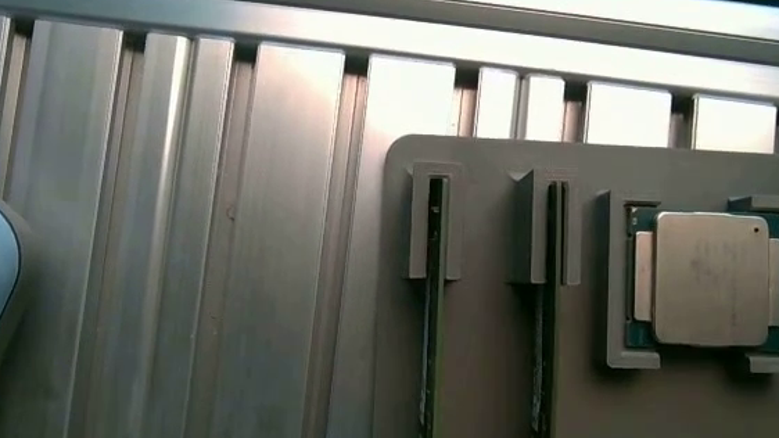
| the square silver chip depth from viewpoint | 17 cm |
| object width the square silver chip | 4 cm |
